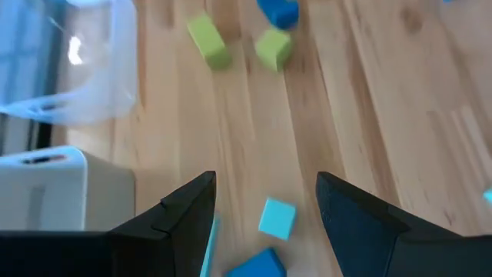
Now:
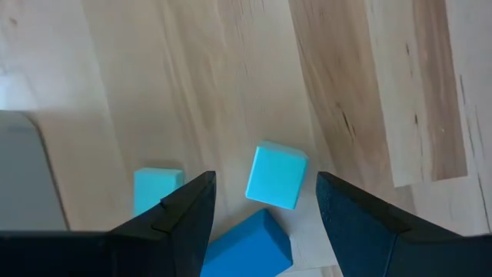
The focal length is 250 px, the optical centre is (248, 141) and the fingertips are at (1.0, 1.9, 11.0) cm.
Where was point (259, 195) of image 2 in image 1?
[266, 229]
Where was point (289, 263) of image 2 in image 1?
out of view
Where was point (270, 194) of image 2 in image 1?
[273, 229]
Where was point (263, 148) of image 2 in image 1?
[270, 200]
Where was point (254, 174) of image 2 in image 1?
[264, 215]
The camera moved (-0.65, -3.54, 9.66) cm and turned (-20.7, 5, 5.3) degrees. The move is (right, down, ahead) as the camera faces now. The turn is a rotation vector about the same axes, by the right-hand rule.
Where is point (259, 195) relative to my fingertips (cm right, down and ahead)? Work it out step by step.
Same point in image 1: (266, 229)
Lens distortion: small
With the camera's turn undone = (266, 229) rotated by (20.7, -5, -5.3) degrees = (247, 134)
Disparity in y = 134 - 195 = -61 px
Pixels from centre = 134 - 141 = -7 px
Depth = (focal length · move down - pixels from centre · move ahead) / disparity = (250 · (-3.54) - (-7) · 9.66) / (-61) = (-885 - (-67.62)) / (-61) = -817.38 / (-61) = 13.4 cm
Right of the camera = (x - centre x) · depth / focal length = (259 - 248) · 13.4 / 250 = 0.6 cm
Down from the camera = (y - centre y) · depth / focal length = (195 - 141) · 13.4 / 250 = 2.9 cm
Offset = (right, down, depth) - fingertips = (0.6, 2.9, 13.4) - (1.0, 1.9, 11.0) = (-0.4, 1.0, 2.4) cm
Would the fingertips close on that exact spot? no
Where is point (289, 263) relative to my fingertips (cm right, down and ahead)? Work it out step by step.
Same point in image 1: out of view, so can't triangulate
Depth by eye ≈ 13.6 cm
Right of the camera = (x - centre x) · depth / focal length = (289 - 248) · 13.6 / 250 = 2.2 cm
Down from the camera = (y - centre y) · depth / focal length = (263 - 141) · 13.6 / 250 = 6.6 cm
Offset = (right, down, depth) - fingertips = (2.2, 6.6, 13.6) - (1.0, 1.9, 11.0) = (1.2, 4.7, 2.6) cm
Would the fingertips close on that exact spot? no
